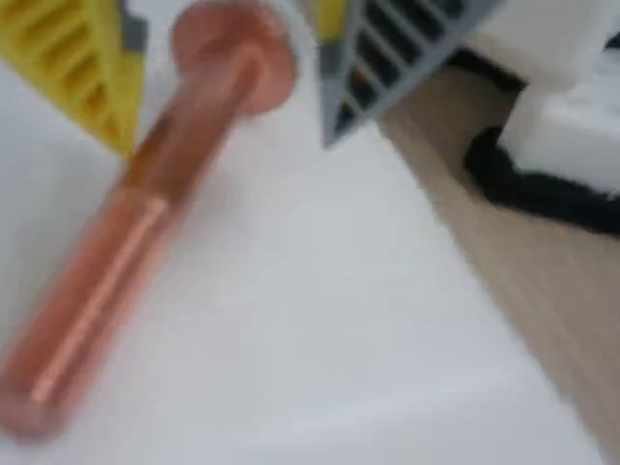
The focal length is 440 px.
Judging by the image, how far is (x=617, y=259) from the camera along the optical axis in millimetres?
145

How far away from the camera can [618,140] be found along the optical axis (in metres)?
0.121

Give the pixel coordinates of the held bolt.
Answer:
[117, 281]

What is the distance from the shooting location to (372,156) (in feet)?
0.433

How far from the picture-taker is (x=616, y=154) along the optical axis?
0.124m

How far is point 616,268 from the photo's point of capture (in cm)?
14.8
